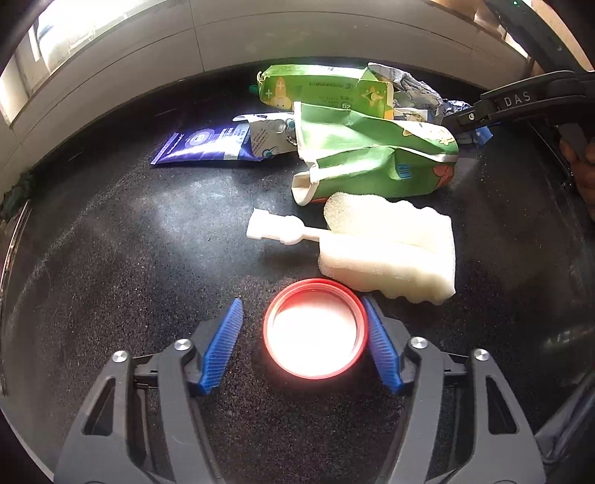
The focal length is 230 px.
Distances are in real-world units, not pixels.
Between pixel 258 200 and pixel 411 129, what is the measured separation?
0.123m

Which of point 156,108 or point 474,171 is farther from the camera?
point 156,108

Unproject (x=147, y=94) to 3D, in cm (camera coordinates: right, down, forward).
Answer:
(-21.6, -20.9, 22.1)

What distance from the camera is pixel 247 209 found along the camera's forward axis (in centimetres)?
15.8

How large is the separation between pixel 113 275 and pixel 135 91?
27.8cm

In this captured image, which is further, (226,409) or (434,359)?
(226,409)

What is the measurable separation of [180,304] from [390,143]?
0.172 metres

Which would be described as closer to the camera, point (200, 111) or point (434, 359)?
point (434, 359)

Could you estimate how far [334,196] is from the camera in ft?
0.392

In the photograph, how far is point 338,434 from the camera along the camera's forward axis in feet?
0.287

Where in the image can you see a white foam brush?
(386, 249)

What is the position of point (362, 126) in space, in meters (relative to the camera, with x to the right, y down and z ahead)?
(0.043, -0.079, 0.138)

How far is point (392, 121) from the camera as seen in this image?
132 millimetres

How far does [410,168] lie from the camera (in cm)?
13.6

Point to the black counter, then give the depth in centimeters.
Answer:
(111,260), 13.9 centimeters

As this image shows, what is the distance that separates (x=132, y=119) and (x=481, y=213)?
0.456 meters

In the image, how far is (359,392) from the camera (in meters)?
0.099

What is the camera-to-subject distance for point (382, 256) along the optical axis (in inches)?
4.17

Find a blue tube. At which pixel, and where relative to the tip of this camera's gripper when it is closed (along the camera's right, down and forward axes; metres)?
[208,145], offset (-0.081, -0.122, 0.053)

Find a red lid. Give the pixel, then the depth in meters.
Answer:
[314,333], 0.111 meters

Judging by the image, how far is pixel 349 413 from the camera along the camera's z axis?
0.093 m
